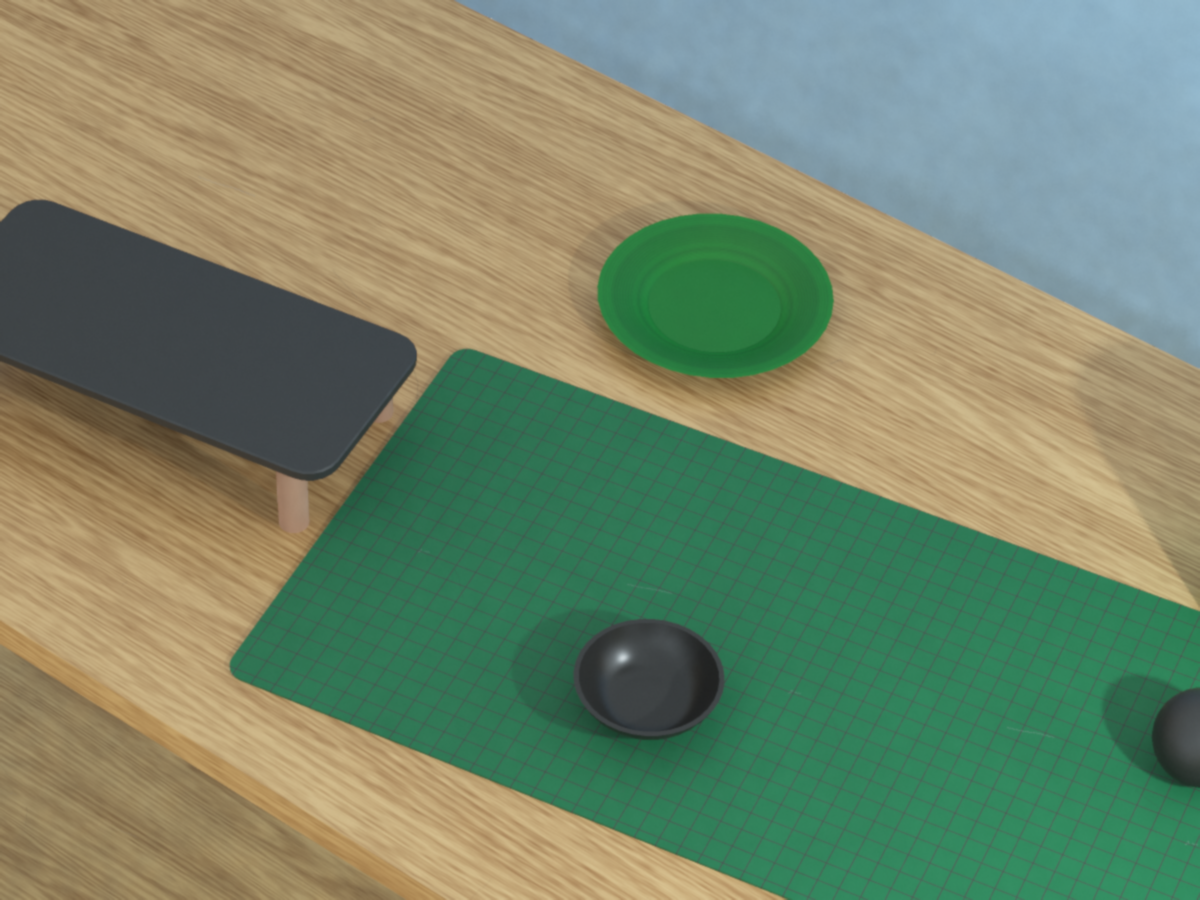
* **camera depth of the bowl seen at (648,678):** 1.9m.
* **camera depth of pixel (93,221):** 2.1m.
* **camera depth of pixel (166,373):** 2.0m.
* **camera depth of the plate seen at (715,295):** 2.2m.
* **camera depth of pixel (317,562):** 2.0m.
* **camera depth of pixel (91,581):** 2.0m.
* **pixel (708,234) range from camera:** 2.2m.
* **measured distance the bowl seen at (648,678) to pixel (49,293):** 0.5m.
